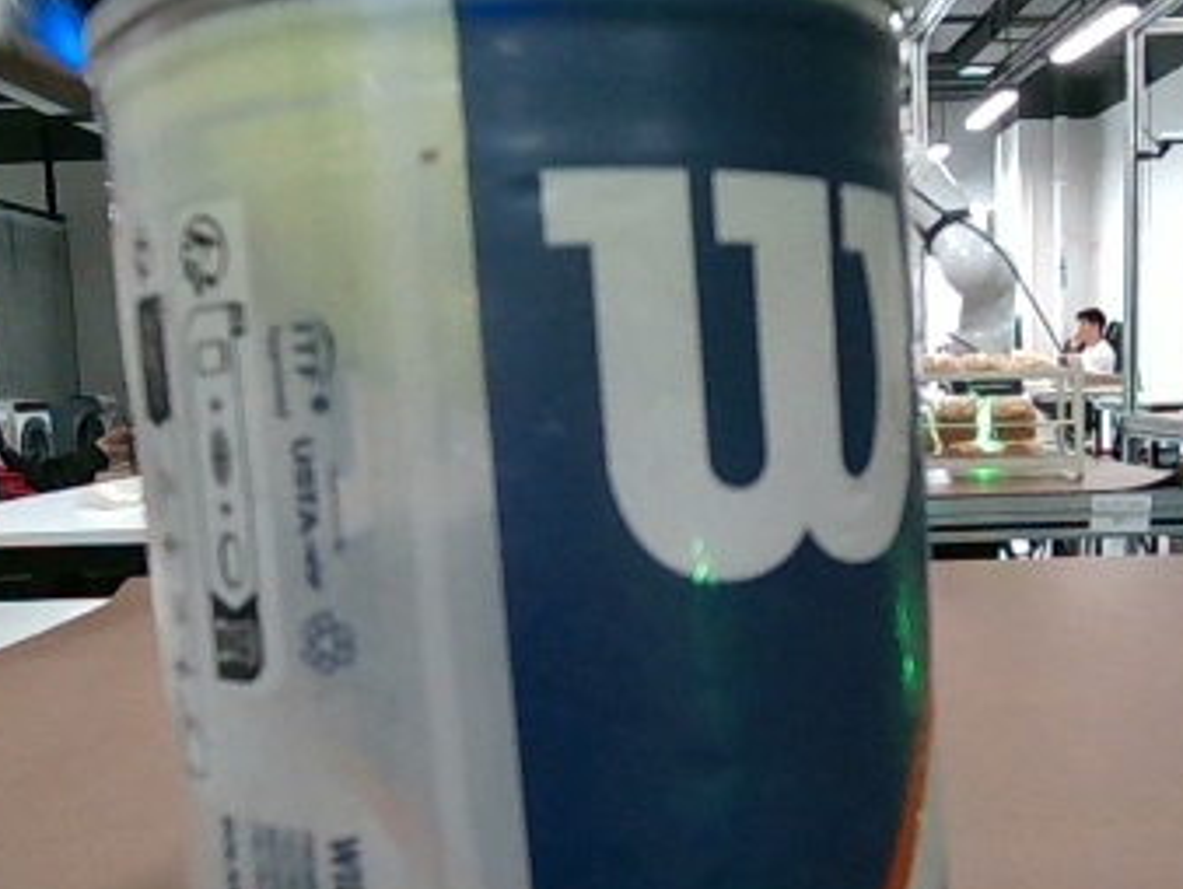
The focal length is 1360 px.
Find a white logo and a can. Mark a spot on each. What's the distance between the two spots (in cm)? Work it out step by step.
White logo: pixel (712, 530), depth ≈ 10.4 cm
Can: pixel (516, 285), depth ≈ 9.8 cm
Offset in the image plane ≈ 2.3 cm
Depth offset = 10.4 - 9.8 = 0.6 cm
Straight-line distance = sqrt(offset in the image plane^2 + depth offset^2) = sqrt(2.3^2 + 0.6^2) = 2.4 cm
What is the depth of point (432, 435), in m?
0.100
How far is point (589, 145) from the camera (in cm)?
9.8
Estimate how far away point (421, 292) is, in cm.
9.8
